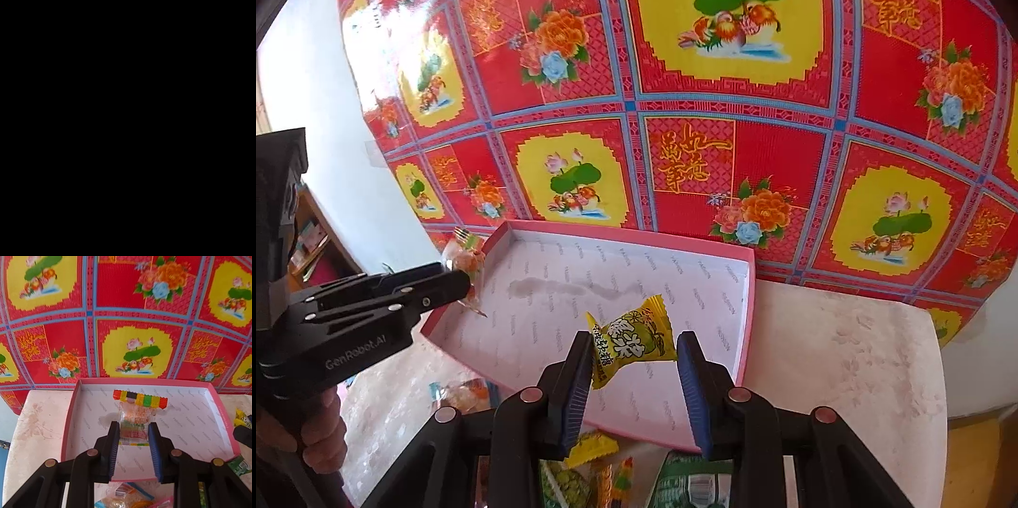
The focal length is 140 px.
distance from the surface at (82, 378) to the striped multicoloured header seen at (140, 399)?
6.1 inches
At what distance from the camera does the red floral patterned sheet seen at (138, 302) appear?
6.5 inches
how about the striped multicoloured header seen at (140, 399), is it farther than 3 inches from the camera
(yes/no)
Yes
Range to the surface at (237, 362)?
9.1 inches
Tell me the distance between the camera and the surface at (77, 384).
9.5 inches
